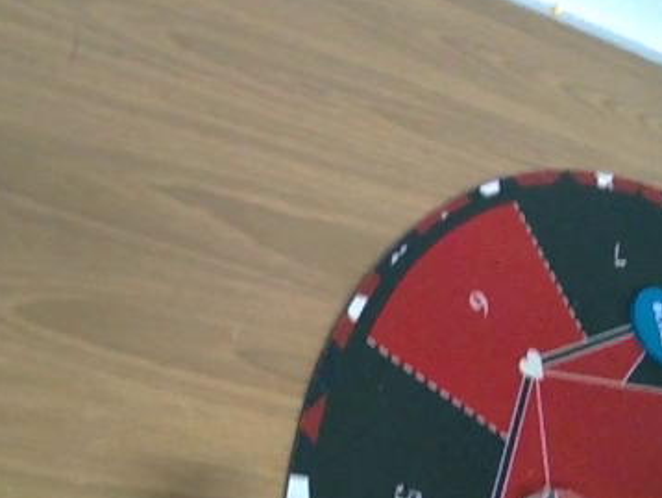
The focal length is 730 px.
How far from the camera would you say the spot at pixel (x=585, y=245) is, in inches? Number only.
17.7

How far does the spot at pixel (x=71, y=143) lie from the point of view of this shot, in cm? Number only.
32.7

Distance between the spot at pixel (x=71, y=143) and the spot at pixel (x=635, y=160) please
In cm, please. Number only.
36.7

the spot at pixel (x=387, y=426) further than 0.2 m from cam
yes

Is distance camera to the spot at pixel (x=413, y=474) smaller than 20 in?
yes

